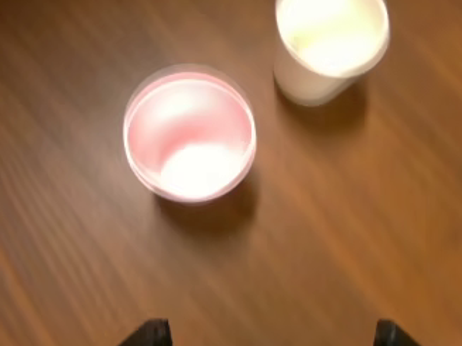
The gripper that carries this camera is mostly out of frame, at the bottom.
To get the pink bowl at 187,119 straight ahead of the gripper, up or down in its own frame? Down.
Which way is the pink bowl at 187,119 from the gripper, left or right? Left.
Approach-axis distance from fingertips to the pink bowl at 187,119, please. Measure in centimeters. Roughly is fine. 25 cm.
